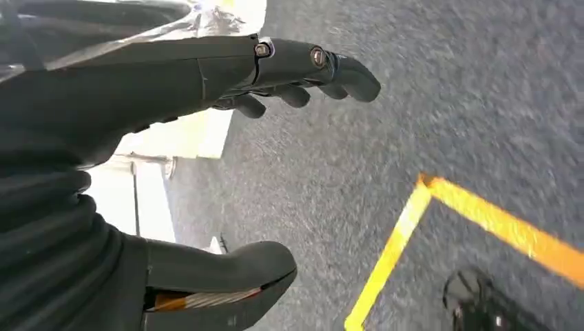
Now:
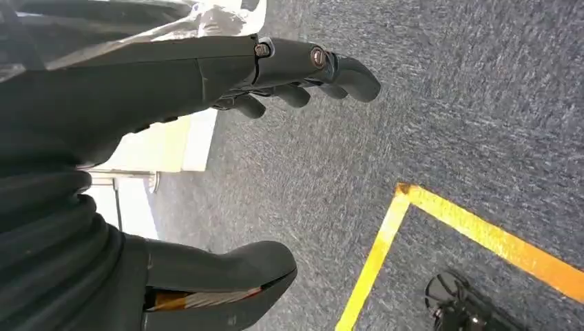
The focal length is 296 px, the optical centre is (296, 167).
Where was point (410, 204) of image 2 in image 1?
[432, 197]
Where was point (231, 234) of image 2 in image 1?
[244, 222]
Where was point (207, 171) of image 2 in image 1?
[223, 158]
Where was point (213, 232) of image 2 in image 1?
[225, 219]
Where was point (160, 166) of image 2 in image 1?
[177, 152]
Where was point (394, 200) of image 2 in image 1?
[414, 192]
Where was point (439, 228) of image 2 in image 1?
[462, 223]
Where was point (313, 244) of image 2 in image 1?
[326, 235]
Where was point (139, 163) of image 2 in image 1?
[156, 150]
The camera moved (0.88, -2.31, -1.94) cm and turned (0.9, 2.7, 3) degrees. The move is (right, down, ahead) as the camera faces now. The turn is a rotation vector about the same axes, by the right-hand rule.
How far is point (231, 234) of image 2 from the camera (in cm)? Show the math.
Same point in image 1: (244, 222)
Lens distortion: small
With the camera's turn undone = (244, 222) rotated by (-0.9, -2.7, -3) degrees = (232, 230)
Parallax in y = 230 - 234 = -4 px, too small to triangulate
Estimated depth ≈ 139.2 cm
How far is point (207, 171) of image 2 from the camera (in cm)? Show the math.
Same point in image 1: (223, 158)
Lens distortion: small
With the camera's turn undone = (223, 158) rotated by (-0.9, -2.7, -3) degrees = (208, 167)
Parallax in y = 167 - 171 = -4 px, too small to triangulate
Estimated depth ≈ 167.0 cm
